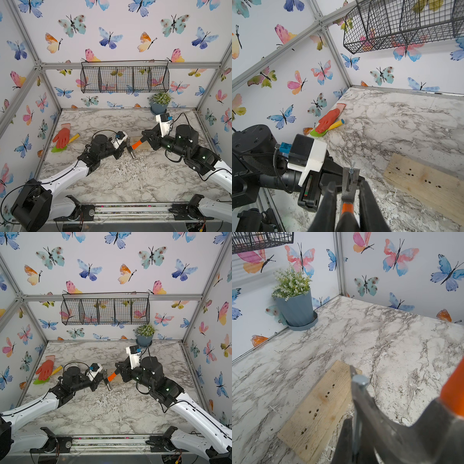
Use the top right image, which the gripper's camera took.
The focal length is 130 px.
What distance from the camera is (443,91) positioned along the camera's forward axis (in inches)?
22.52

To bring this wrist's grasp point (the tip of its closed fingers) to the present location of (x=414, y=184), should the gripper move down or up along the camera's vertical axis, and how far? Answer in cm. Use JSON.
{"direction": "down", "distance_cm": 11.8}

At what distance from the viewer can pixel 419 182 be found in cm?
34.6

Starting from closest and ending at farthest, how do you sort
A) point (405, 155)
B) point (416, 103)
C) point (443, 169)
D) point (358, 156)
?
point (443, 169)
point (405, 155)
point (358, 156)
point (416, 103)

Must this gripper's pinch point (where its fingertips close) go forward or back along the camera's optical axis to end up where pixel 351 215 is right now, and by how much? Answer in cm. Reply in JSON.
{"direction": "back", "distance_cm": 2.3}

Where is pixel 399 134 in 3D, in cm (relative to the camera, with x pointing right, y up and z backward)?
(19.5, -6.8, -50.6)

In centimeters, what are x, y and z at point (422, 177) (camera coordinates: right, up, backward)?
(19.6, -15.2, -35.2)

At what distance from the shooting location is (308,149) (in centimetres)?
15.9

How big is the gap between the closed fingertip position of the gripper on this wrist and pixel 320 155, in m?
0.07

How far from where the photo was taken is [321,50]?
75.9cm

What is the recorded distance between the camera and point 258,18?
1.776 feet

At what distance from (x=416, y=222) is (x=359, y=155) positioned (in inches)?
9.85

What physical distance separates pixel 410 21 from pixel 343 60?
444mm

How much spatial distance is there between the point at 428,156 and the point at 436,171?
71mm

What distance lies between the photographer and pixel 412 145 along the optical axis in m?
0.46

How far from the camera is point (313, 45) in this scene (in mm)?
723

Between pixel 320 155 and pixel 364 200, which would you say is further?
pixel 320 155

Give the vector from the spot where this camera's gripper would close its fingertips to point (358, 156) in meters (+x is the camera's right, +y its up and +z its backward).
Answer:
(0.042, -0.099, -0.422)

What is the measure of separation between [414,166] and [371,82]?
0.54 metres

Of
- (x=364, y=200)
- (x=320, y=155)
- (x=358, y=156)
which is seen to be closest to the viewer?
(x=364, y=200)

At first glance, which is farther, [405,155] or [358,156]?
[358,156]

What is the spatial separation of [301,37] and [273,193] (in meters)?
0.70

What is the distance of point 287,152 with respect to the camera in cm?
16.5

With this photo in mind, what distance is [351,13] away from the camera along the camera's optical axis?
1.843 feet

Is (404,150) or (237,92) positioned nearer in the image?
(404,150)

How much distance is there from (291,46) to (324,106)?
1.224ft

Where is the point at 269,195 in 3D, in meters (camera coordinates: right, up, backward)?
(-0.347, -0.329, -0.567)
